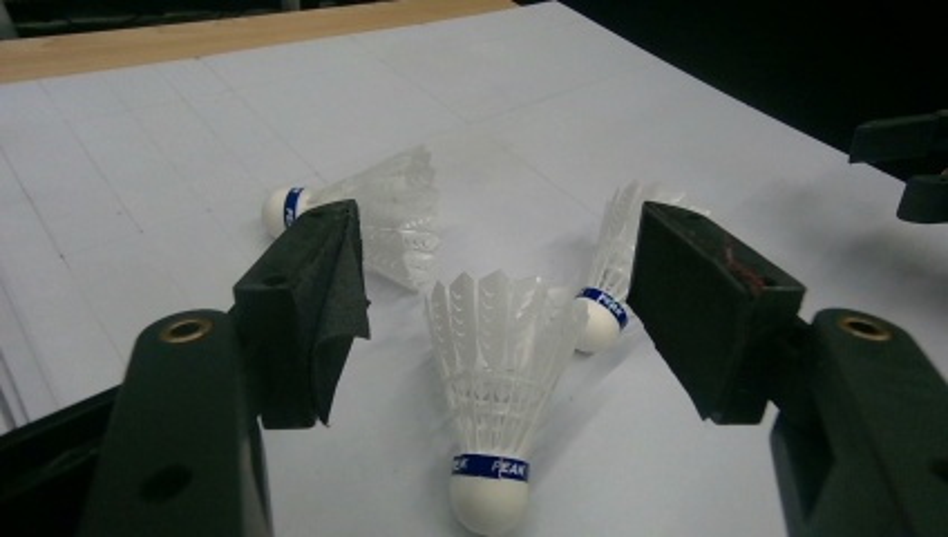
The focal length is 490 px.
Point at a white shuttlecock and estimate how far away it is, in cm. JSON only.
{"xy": [504, 323], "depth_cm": 16.1}
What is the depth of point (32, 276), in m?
0.193
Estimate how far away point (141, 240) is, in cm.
21.6
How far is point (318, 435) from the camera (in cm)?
17.2
